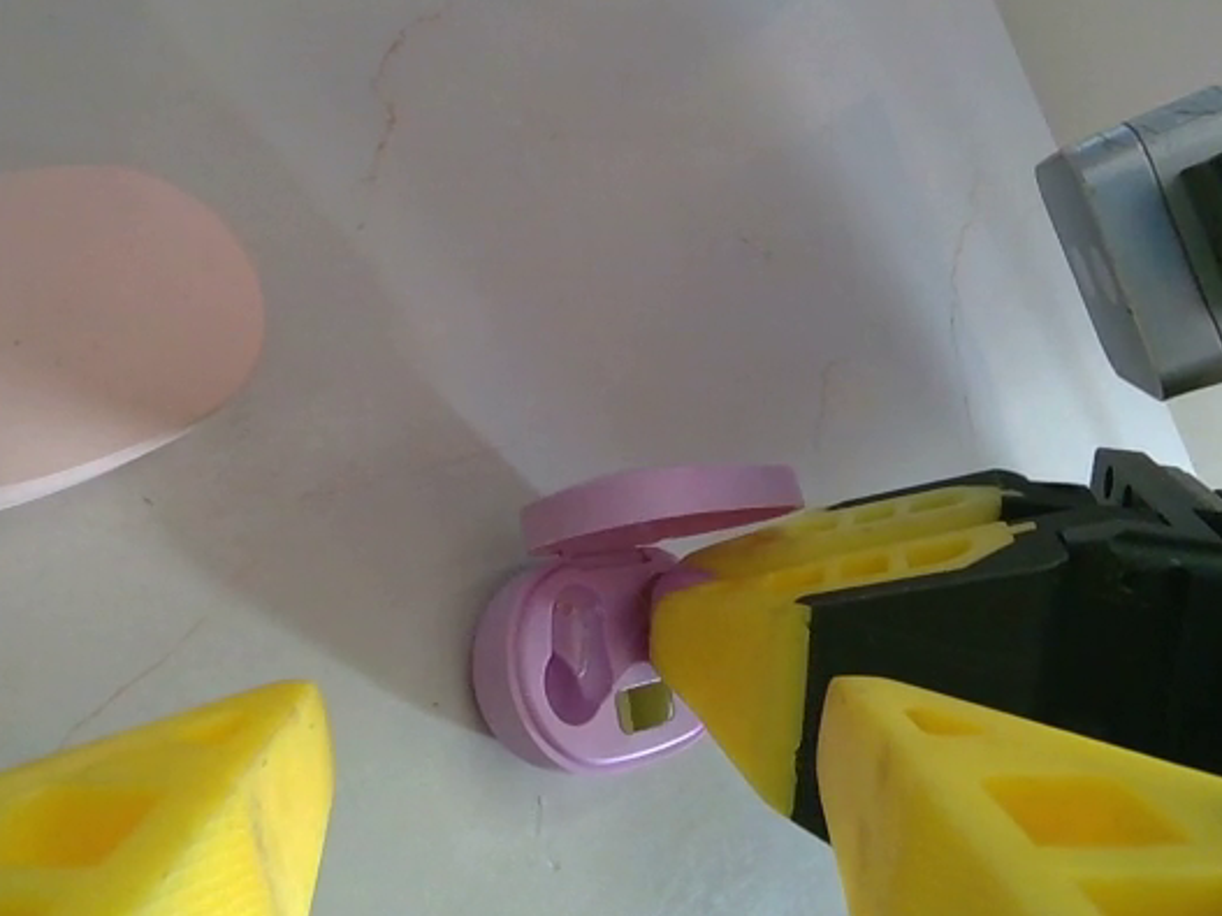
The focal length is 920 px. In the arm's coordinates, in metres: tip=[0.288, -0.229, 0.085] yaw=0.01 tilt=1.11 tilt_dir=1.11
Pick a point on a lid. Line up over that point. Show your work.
Lid: pixel (634, 509)
Going straight down, the gripper lands at: (265, 770)
Error right in the image ~ 0.046 m
Error up in the image ~ 0.044 m
Image right, in the arm's axes = (cos(yaw), sin(yaw)) = (cos(0.01), sin(0.01)) = (1.000, 0.010)
Image up, in the arm's axes = (-sin(yaw), cos(yaw)) = (-0.010, 1.000)
Move = error right * image right + error up * image up = 0.046 * (1.000, 0.010) + 0.044 * (-0.010, 1.000) = (0.046, 0.044) m
Goal = tip + move = (0.288, -0.229) + (0.046, 0.044) = (0.334, -0.185) m
Distance to move = sqrt(0.046**2 + 0.044**2) = 0.064 m
Lined up before the move (within 0.02 m)? 0.064 >= 0.02, so no
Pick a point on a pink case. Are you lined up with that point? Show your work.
Pink case: pixel (571, 694)
Going straight down, the gripper lands at: (265, 770)
Error right in the image ~ 0.049 m
Error up in the image ~ 0.015 m
Image right, in the arm's axes = (cos(yaw), sin(yaw)) = (cos(0.01), sin(0.01)) = (1.000, 0.010)
Image up, in the arm's axes = (-sin(yaw), cos(yaw)) = (-0.010, 1.000)
Move = error right * image right + error up * image up = 0.049 * (1.000, 0.010) + 0.015 * (-0.010, 1.000) = (0.049, 0.015) m
Goal = tip + move = (0.288, -0.229) + (0.049, 0.015) = (0.337, -0.214) m
Distance to move = sqrt(0.049**2 + 0.015**2) = 0.051 m
Lined up (within 0.02 m)? 0.051 >= 0.02, so no
